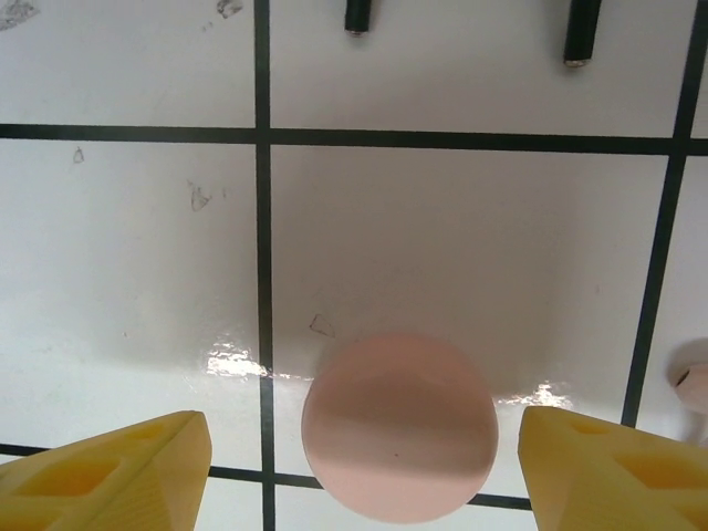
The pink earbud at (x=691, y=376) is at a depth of 111mm.
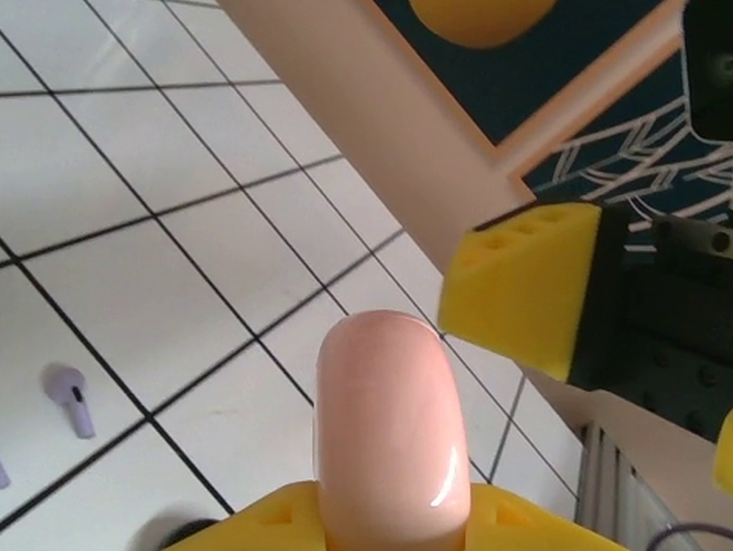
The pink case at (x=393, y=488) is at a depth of 72mm.
